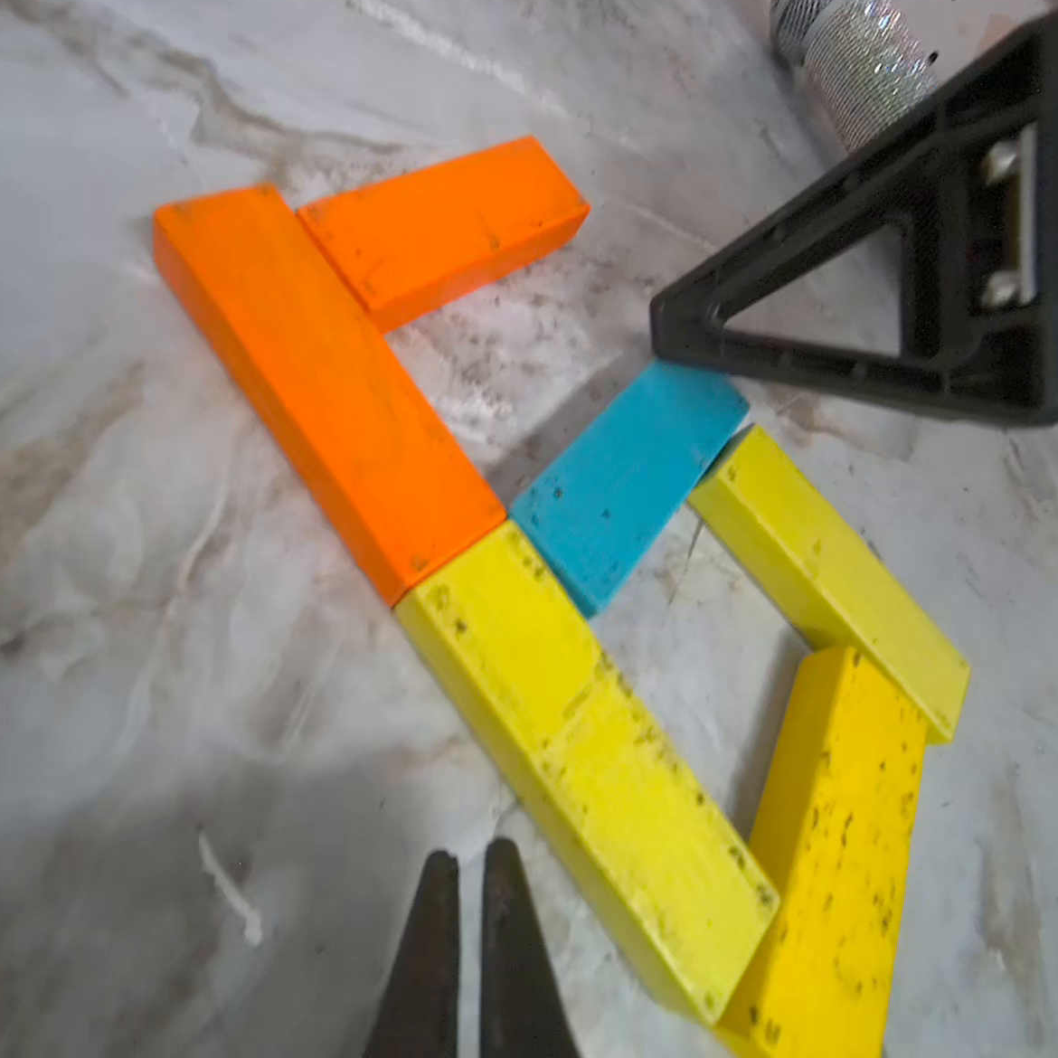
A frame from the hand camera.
Would a 2 centimetres slot accommodate the yellow side plank at column 832, row 573 widthwise? Yes or no?
Answer:
No
Figure out the length of the yellow side plank at column 832, row 573.
Answer:
The estimate for the length of the yellow side plank at column 832, row 573 is 9.1 centimetres.
In the actual world, the blue bar at column 623, row 478 is how far from the yellow bottom plank at column 832, row 865?
Answer:
Between the blue bar at column 623, row 478 and the yellow bottom plank at column 832, row 865, the distance is 8.9 centimetres.
In terms of depth, which comes first from the camera: the yellow bottom plank at column 832, row 865 or the orange top bar at column 437, row 226?
Answer:
Of the yellow bottom plank at column 832, row 865 and the orange top bar at column 437, row 226, the camera is closer to the yellow bottom plank.
distance from camera to the yellow side plank at column 832, row 573?
Answer:
The range from the camera to the yellow side plank at column 832, row 573 is 16.4 centimetres.
